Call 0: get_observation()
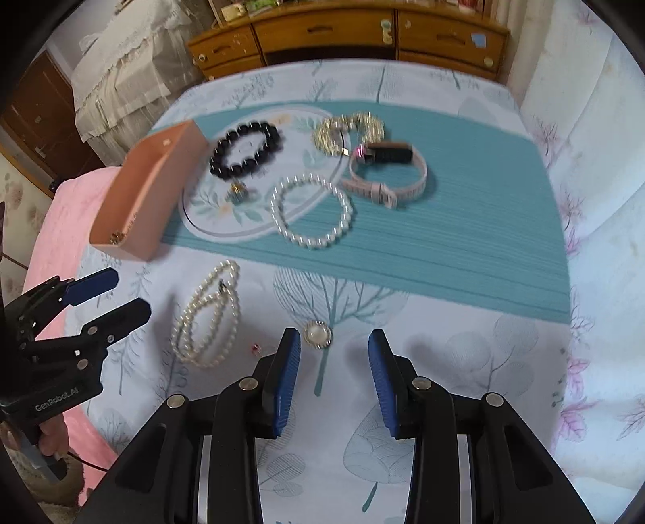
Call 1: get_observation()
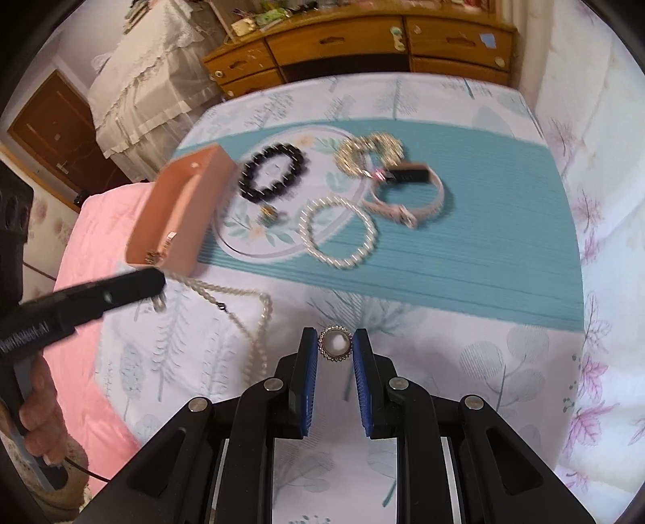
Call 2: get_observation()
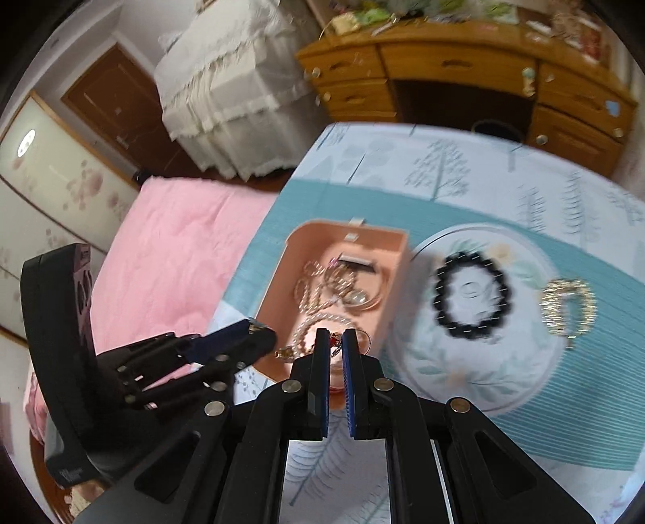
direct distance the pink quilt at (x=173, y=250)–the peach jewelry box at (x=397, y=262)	82.4 centimeters
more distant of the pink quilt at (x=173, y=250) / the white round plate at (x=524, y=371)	the pink quilt
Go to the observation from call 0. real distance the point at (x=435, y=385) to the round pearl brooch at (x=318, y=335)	11.6 centimeters
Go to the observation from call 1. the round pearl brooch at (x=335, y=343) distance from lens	13.4 centimeters
